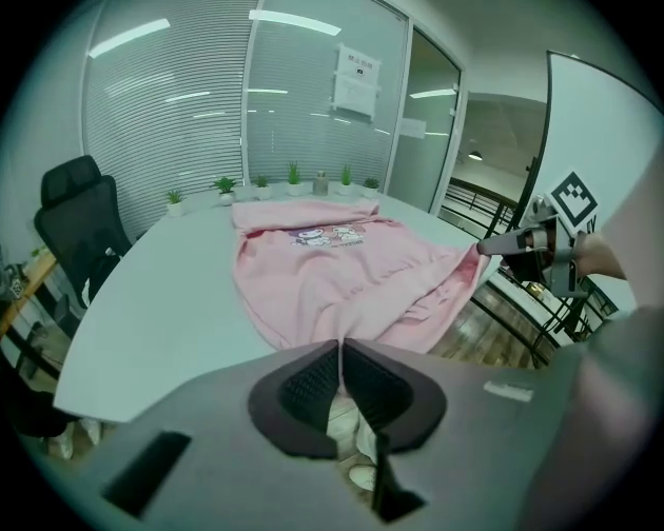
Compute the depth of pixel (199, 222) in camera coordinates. approximately 35.2 centimeters
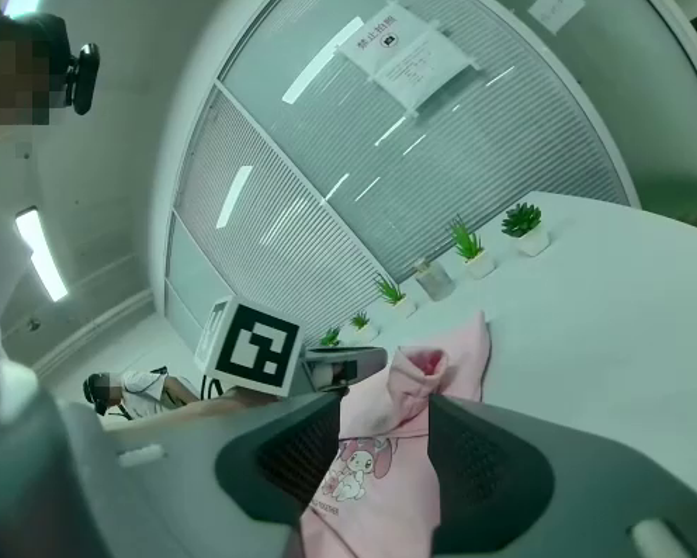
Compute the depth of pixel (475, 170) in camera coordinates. approximately 66.5 centimeters
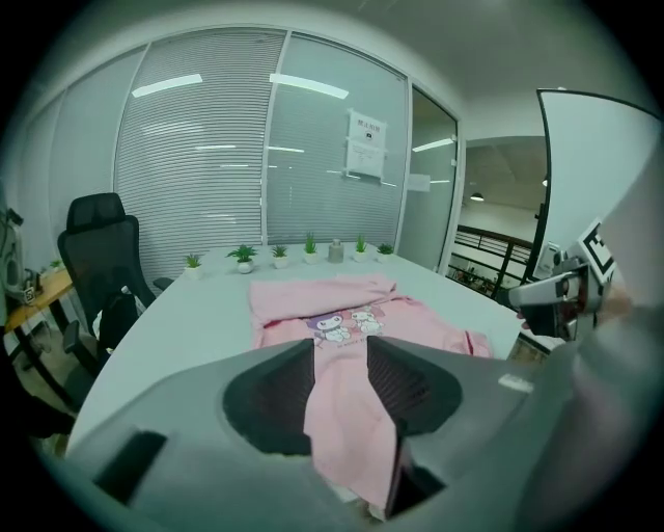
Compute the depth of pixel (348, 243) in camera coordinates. approximately 106.5 centimeters
